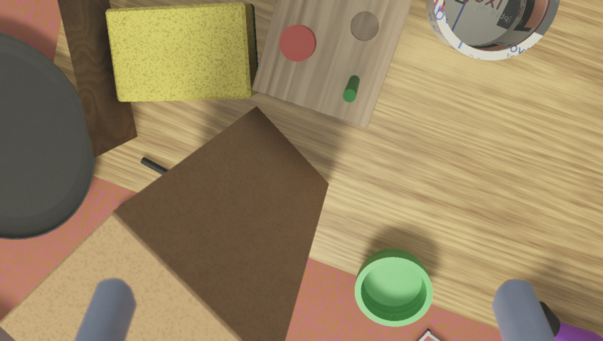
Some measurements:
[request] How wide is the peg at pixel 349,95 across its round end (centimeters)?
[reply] Roughly 0.6 centimetres
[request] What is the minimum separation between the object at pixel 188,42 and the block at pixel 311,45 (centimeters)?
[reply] Roughly 0.3 centimetres
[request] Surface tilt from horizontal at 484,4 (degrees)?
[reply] Roughly 0 deg
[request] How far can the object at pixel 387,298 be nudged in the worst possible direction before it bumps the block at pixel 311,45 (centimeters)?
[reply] Roughly 9.3 centimetres
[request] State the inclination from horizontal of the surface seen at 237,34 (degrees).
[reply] Roughly 0 deg
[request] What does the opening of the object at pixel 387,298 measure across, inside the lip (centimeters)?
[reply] Roughly 4.5 centimetres
